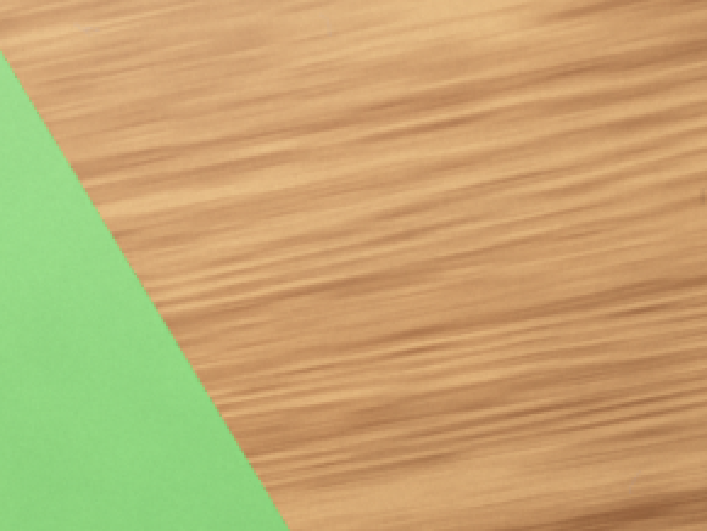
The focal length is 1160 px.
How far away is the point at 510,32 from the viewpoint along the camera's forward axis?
12.6 cm

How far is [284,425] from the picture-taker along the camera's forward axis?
5.61 inches

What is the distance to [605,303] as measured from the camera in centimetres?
14.1

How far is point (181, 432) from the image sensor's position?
14.1 cm

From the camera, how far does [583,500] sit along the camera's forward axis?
152 millimetres

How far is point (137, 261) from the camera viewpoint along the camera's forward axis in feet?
0.430

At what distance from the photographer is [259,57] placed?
0.123 metres

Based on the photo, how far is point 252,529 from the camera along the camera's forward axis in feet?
0.487
